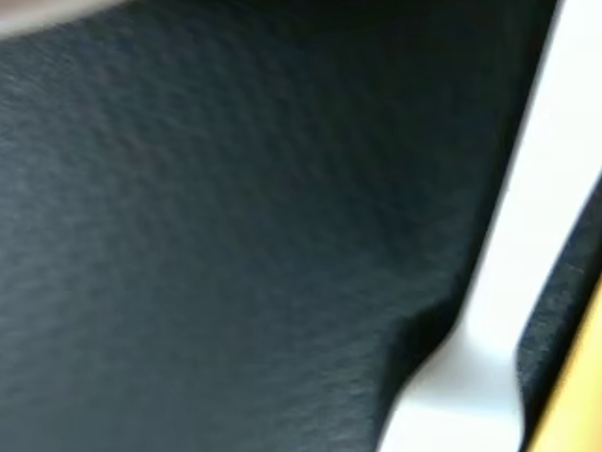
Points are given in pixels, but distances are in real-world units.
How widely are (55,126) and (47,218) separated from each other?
21 millimetres

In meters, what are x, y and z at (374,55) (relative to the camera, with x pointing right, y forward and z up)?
(0.014, 0.121, 0.033)

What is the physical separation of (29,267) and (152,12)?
0.212 ft

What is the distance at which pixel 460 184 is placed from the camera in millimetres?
123

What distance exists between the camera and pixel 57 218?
0.138 metres

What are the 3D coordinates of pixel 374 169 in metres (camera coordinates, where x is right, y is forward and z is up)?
(0.015, 0.125, 0.011)

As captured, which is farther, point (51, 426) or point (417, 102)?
point (51, 426)

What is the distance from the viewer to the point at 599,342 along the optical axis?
0.118 m

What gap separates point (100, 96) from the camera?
0.429ft

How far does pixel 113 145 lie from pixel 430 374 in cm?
8.3

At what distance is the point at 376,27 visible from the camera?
4.72 inches

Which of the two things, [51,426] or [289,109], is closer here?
[289,109]

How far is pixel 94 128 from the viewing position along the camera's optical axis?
5.21 inches

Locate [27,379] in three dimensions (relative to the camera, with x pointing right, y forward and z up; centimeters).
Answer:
(-6.8, 14.9, -3.8)

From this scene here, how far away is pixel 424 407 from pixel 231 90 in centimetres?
7.6

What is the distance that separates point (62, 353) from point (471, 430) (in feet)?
0.316

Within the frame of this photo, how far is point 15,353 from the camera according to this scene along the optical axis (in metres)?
0.148

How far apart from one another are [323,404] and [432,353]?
0.028 m

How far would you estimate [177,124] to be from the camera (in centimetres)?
13.0

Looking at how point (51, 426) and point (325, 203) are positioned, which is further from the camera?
point (51, 426)

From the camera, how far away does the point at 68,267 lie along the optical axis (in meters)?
0.140
